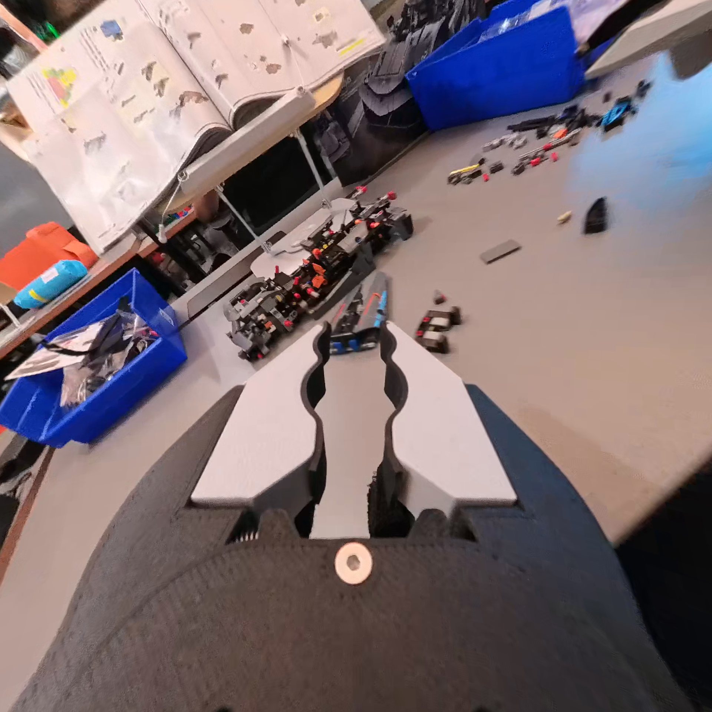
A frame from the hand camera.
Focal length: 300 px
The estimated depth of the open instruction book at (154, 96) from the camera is 0.388 m.
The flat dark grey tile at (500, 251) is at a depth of 0.284 m.
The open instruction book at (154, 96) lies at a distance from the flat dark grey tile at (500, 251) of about 0.478 m.
